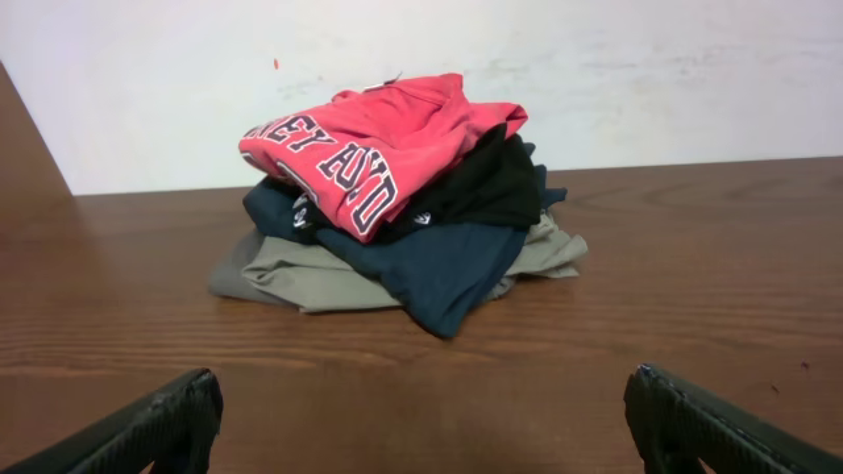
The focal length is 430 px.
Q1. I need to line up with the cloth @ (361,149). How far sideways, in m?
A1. Left by 0.050 meters

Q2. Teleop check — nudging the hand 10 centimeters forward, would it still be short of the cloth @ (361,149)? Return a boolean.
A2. True

